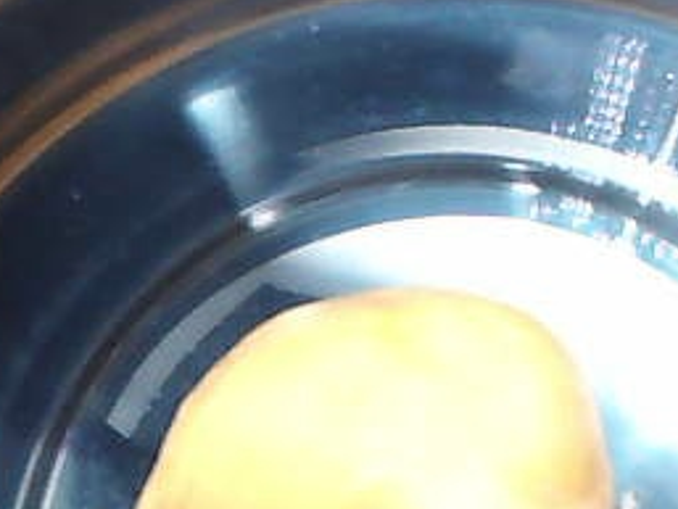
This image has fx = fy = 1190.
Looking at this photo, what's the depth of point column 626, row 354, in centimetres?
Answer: 20.5 cm
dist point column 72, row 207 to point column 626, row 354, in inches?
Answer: 3.8 in
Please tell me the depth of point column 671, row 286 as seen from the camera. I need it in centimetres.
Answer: 20.5 cm
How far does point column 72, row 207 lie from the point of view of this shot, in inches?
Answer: 7.6 in
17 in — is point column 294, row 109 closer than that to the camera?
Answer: yes
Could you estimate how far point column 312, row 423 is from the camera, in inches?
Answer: 4.8 in
